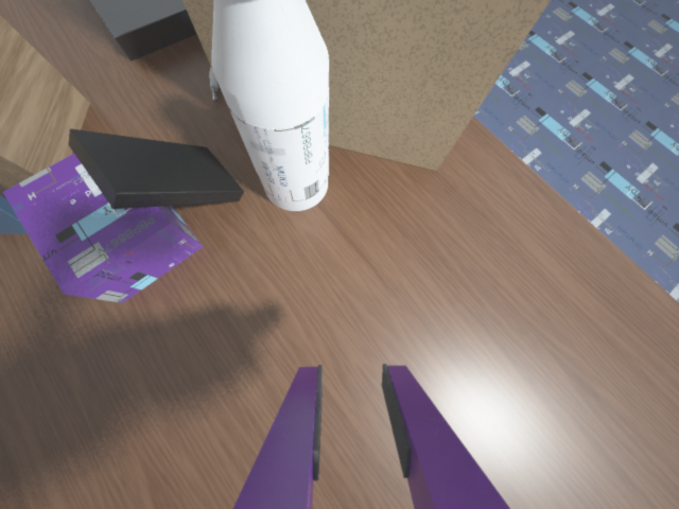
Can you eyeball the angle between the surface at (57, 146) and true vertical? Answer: 0 deg
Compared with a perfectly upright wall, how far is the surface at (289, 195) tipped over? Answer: 0 deg
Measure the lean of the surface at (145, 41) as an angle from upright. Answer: 0 deg
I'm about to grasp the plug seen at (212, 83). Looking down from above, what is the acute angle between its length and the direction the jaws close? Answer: 81 deg
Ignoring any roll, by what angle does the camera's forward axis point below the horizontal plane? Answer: 73 deg
